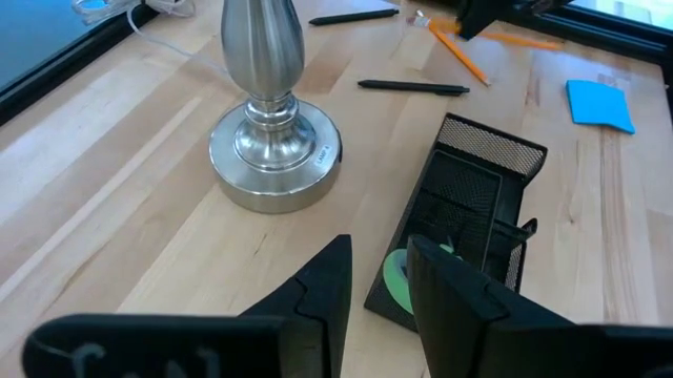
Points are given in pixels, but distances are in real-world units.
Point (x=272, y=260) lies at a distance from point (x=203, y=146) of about 15.3 centimetres.
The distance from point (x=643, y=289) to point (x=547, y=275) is 9.0 centimetres.
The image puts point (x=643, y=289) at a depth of 31.2 centimetres.
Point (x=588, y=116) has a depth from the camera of 42.8 centimetres.
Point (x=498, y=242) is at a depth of 30.0 centimetres.
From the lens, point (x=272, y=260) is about 29.8 centimetres away.
